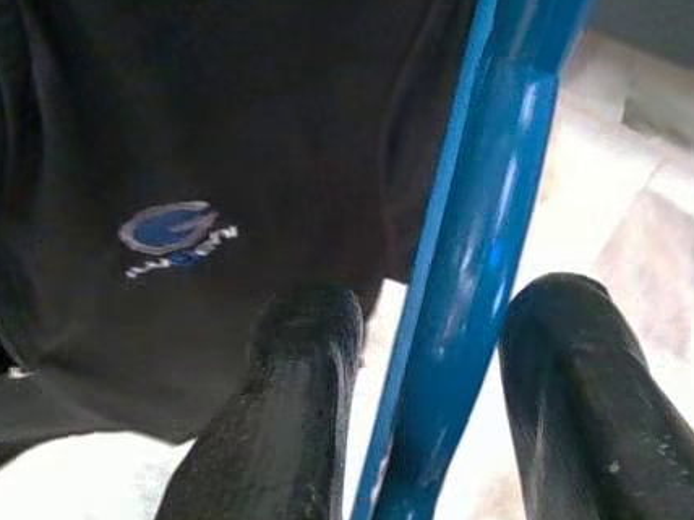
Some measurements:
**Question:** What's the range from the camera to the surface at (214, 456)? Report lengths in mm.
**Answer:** 62 mm

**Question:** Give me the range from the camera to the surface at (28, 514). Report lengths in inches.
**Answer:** 27.1 in

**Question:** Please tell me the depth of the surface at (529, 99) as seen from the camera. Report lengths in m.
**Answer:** 0.084 m

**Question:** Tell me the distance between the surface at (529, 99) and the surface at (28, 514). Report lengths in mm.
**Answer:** 763 mm

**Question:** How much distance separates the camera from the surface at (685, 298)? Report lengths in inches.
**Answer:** 35.5 in

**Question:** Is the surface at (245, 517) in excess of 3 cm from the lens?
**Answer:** yes

